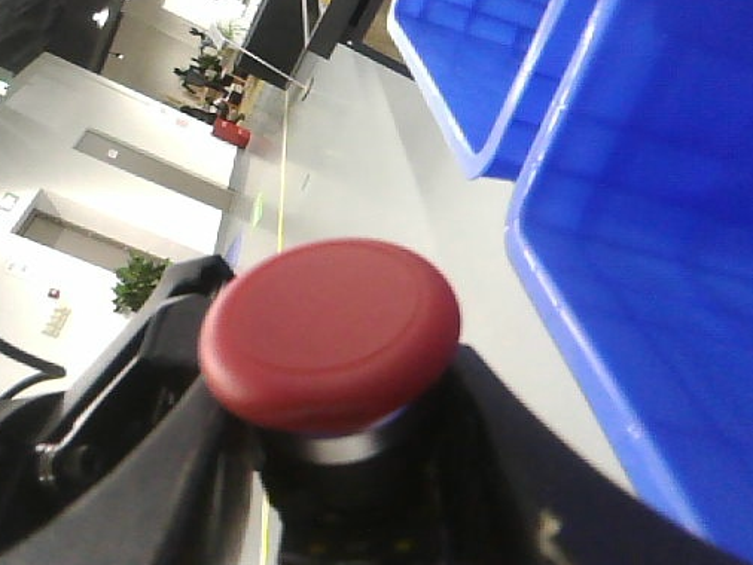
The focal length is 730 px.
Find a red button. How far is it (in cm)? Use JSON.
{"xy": [323, 339], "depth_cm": 9.3}
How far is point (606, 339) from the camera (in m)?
0.258
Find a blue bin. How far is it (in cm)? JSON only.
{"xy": [659, 228], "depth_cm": 33.7}
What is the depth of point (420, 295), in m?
0.096
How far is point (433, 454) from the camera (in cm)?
9.6
